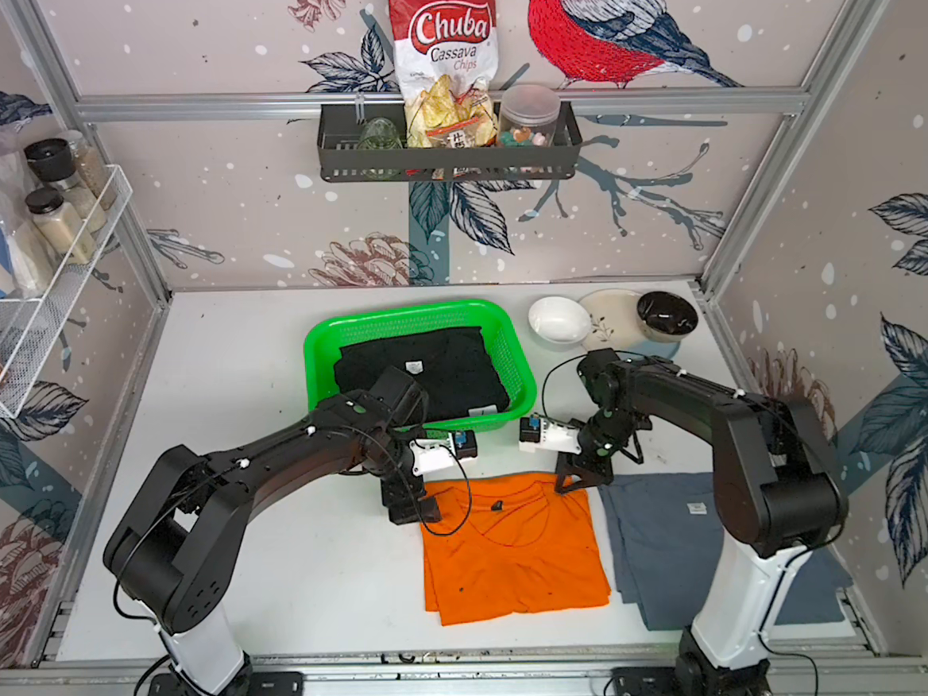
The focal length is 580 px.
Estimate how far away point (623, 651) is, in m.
0.810
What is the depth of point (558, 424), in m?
0.859
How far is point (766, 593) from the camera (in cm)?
57.1
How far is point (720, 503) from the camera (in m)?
0.564
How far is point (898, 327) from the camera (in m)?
0.804
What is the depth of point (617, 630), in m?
0.811
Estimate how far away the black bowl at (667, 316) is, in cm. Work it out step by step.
Actual size ≈ 12.3 cm
Opposite edges: (636, 316), (698, 316)
Size in the image = 698 − 636 = 62 px
Depth = focal length × actual size / size in the image = 580 × 12.3 / 62 = 115.1 cm
